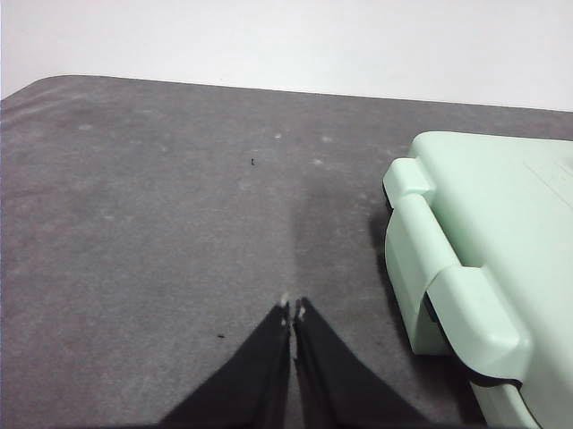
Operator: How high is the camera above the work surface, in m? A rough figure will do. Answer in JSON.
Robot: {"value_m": 0.21}
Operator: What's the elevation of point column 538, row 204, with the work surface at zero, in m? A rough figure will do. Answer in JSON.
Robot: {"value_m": 0.09}
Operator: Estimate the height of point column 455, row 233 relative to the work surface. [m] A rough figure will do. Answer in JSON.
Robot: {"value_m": 0.07}
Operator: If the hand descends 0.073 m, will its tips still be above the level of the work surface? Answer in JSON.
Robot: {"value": true}
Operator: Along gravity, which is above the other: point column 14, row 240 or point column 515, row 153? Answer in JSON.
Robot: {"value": "point column 515, row 153"}
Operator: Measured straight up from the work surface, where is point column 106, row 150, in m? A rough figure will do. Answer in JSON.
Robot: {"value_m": 0.00}
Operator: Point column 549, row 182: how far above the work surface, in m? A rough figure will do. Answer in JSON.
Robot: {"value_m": 0.09}
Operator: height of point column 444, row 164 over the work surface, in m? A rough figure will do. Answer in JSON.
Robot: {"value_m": 0.09}
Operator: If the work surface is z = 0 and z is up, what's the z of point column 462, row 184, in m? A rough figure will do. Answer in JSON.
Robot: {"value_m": 0.09}
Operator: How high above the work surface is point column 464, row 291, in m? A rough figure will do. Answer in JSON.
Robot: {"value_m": 0.08}
